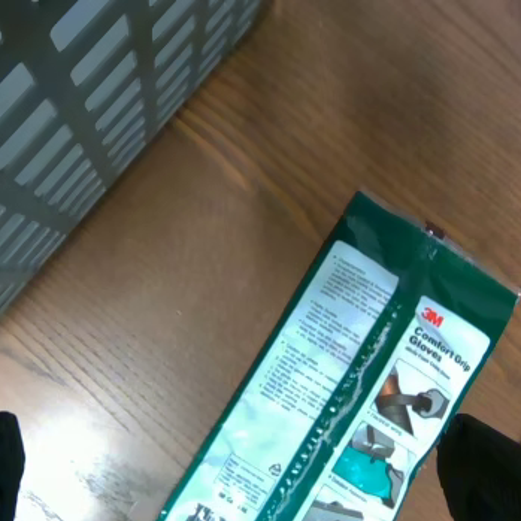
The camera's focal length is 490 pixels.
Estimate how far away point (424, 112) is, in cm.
35.8
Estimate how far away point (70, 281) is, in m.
0.333
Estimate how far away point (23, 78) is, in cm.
12.9
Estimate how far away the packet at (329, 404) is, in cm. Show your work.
Actual span ≈ 12.9 cm
Endpoints: (256, 360), (422, 461)
Apparent span = √((422 − 256)² + (461 − 360)²) = 194 px
Distance from the camera = focal length × actual span / apparent span = 490 × 12.9 / 194 = 32.6 cm
